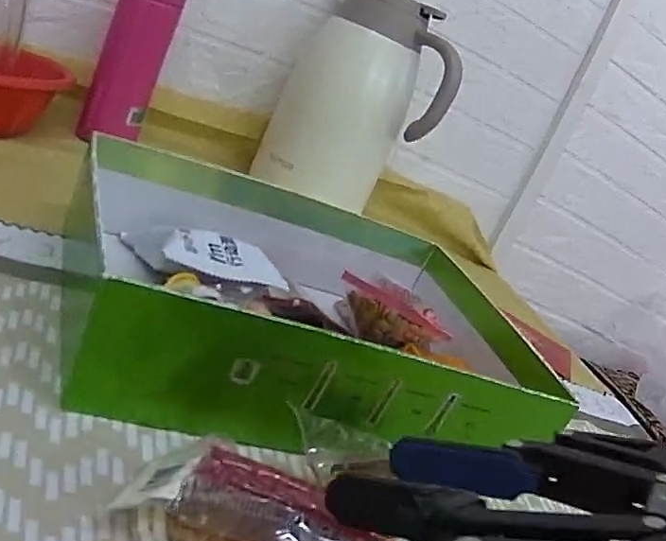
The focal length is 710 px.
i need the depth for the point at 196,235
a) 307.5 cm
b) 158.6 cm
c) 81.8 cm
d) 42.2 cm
d
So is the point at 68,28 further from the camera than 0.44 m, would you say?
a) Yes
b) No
a
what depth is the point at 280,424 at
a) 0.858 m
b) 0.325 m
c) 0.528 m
b
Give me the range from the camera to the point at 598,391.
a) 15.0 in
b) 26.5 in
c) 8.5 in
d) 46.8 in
b
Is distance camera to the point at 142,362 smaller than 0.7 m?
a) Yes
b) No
a
